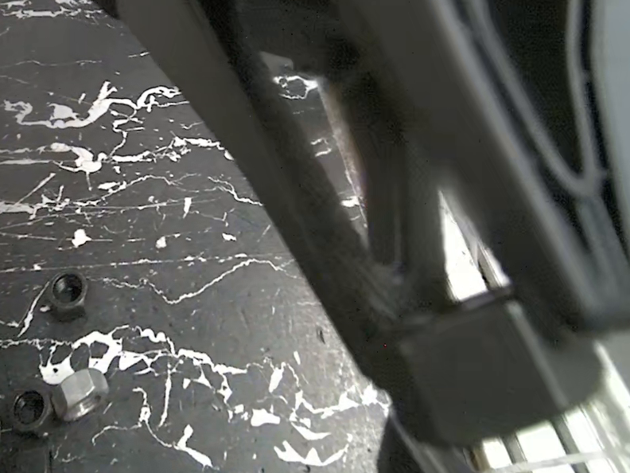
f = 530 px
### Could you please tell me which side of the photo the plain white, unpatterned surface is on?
The surface on the left is dark with white marble-like veins

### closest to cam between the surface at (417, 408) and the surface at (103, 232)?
surface at (417, 408)

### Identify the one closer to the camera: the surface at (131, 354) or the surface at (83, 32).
surface at (131, 354)

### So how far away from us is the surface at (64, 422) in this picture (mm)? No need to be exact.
263

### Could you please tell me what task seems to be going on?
Possibly picking up or sorting metal nuts

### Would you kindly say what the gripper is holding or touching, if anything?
Nothing that can be clearly seen

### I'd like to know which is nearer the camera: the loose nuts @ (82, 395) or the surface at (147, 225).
loose nuts @ (82, 395)

